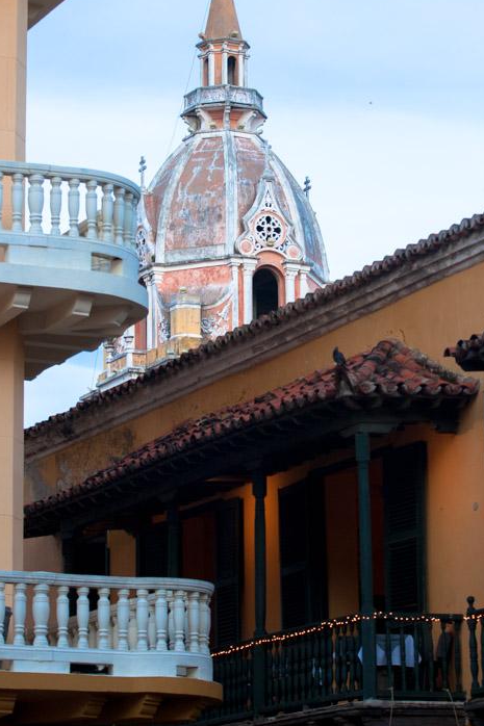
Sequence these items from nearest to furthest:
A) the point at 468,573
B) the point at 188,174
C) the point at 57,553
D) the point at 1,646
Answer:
the point at 1,646 < the point at 468,573 < the point at 57,553 < the point at 188,174

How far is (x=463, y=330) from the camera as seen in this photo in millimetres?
21523

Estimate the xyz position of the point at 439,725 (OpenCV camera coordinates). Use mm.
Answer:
(1717, 3149, 20120)

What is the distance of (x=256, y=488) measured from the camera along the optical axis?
22.6 m

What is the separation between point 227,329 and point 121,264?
46.7 meters

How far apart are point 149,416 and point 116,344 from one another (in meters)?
41.9

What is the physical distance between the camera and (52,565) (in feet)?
95.3

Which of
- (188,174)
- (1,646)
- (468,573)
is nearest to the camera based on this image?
(1,646)

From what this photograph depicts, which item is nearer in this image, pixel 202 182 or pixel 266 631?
pixel 266 631

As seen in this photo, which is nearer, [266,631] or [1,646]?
[1,646]

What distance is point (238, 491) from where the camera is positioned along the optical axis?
2472 centimetres

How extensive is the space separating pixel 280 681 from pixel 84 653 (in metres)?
4.66

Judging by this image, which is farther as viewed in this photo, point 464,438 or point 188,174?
point 188,174

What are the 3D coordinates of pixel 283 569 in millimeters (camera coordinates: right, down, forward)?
(424, 2104, 23585)

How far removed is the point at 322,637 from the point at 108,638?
12.9 ft

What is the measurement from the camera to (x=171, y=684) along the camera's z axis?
686 inches

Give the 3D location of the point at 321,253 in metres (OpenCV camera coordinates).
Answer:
(2.45, -3.39, 71.43)

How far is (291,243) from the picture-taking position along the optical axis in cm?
6943

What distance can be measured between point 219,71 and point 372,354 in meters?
49.2

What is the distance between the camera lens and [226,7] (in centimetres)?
7070

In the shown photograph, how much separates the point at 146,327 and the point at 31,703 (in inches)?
1998

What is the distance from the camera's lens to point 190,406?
26.9 m

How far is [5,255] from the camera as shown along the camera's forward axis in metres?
17.9
